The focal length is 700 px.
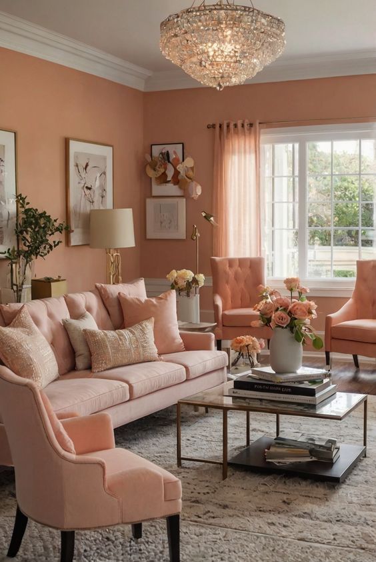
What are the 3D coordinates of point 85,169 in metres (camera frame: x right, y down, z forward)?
(-1.02, -1.11, 6.87)

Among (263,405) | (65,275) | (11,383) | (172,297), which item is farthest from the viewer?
(65,275)

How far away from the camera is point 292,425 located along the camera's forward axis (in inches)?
187

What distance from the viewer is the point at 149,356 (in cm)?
476

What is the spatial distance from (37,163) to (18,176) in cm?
31

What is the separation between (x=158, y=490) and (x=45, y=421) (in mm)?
517

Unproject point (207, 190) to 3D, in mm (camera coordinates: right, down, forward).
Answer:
(210, -1003, 7699)

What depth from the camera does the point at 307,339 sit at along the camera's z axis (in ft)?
13.2

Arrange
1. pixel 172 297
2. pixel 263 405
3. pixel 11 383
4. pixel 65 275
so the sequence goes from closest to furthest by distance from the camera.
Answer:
pixel 11 383, pixel 263 405, pixel 172 297, pixel 65 275

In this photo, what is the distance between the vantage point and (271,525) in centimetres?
318

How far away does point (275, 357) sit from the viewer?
3.95m

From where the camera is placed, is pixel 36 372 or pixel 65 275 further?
pixel 65 275

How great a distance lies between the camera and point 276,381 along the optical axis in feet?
12.5

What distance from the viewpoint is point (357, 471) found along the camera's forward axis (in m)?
3.85

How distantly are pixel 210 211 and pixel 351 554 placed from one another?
5.17 meters

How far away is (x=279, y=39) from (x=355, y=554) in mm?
2897

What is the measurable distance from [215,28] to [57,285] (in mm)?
2704

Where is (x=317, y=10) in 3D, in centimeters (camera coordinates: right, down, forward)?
(102, -214, 550)

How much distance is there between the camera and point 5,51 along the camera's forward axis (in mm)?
5773

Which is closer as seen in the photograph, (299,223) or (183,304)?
(183,304)

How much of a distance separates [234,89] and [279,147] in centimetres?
79

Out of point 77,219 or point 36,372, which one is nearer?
point 36,372

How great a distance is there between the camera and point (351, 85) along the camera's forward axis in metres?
7.03
